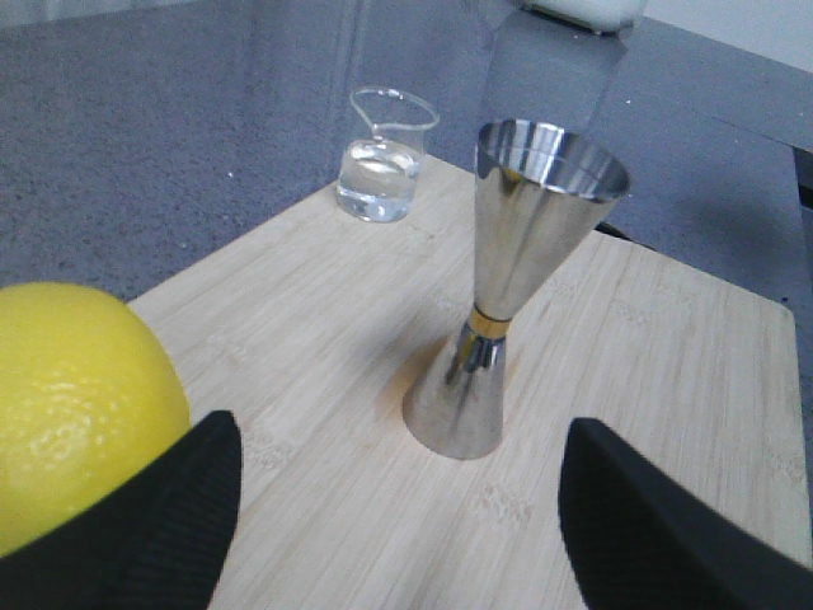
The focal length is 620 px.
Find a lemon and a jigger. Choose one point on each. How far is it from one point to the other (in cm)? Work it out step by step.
Lemon: pixel (70, 407), depth: about 15.0 cm
Jigger: pixel (508, 286), depth: about 20.0 cm
Gap in the image plane: about 11.6 cm
Depth gap = 20.0 - 15.0 = 5.0 cm
Total distance = sqrt(gap in the image plane^2 + depth gap^2) = sqrt(11.6^2 + 5.0^2) = 12.6 cm
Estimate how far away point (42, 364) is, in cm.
15.2
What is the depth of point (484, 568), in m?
0.202
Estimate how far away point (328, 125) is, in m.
0.501
